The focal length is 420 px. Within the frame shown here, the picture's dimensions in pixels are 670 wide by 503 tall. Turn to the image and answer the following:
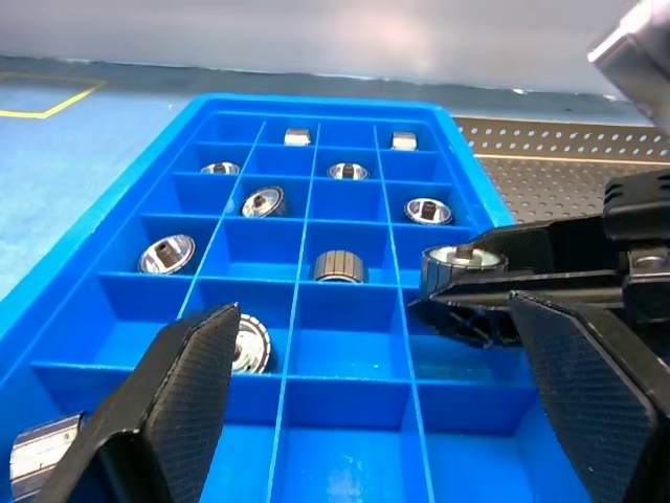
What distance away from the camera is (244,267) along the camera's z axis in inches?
10.55

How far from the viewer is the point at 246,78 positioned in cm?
65.4

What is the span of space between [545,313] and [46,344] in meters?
0.18

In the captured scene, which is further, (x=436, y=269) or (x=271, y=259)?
(x=271, y=259)

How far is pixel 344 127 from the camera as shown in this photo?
38.8cm

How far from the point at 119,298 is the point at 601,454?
0.21m

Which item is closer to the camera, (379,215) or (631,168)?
(379,215)

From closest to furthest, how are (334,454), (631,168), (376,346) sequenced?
(334,454) → (376,346) → (631,168)

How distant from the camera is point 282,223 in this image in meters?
0.25

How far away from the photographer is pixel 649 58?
3.99 inches

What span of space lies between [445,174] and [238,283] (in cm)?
19.2

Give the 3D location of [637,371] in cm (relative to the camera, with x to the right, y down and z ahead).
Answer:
(4.8, 1.9, 6.5)

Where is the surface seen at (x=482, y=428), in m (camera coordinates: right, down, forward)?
(0.064, 0.077, 0.181)

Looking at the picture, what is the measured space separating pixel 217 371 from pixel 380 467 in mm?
114

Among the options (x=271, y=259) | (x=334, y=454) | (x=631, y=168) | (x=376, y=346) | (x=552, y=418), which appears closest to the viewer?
(x=552, y=418)

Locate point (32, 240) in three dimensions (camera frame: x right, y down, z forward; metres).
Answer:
(-0.222, -0.010, 0.295)

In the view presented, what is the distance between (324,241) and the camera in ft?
0.85

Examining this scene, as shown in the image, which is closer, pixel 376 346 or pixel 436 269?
pixel 436 269

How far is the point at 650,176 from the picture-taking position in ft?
0.41

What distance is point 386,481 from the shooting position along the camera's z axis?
6.54 inches

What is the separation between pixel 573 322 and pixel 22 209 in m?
0.39

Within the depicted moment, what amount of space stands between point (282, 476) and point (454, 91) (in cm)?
63.2

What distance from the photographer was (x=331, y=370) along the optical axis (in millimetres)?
206
